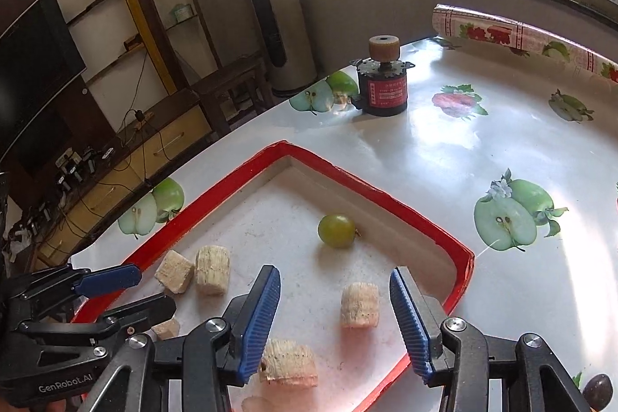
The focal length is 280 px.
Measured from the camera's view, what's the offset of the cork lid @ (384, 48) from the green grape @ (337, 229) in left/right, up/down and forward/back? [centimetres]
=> right: 5.0 cm, then up: 17.9 cm, then forward: 5.5 cm
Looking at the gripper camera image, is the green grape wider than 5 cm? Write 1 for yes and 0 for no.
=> 0
